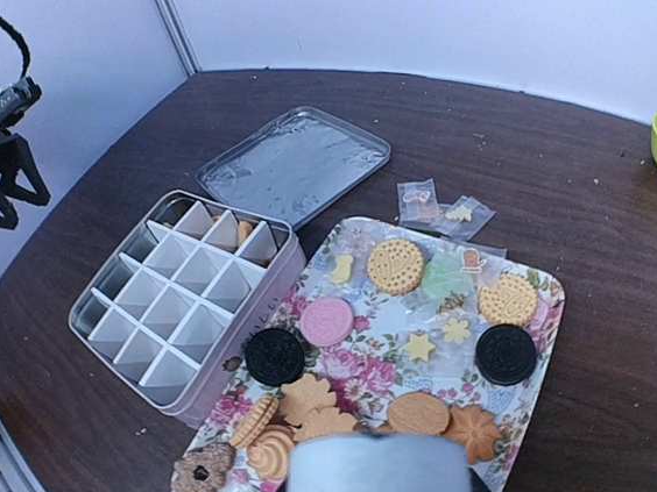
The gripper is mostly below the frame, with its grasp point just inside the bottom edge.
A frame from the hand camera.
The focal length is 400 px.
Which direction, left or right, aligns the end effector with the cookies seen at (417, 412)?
Right

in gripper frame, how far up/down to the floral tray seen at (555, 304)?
Down by 5.0 cm

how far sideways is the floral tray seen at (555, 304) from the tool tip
Right by 13.9 cm

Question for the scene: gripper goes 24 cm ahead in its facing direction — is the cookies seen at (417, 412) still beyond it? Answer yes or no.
No

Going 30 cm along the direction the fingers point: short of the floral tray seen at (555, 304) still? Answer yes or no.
No

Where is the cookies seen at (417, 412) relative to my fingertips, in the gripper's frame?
Right by 2.6 cm, down by 10.1 cm, forward by 13.5 cm

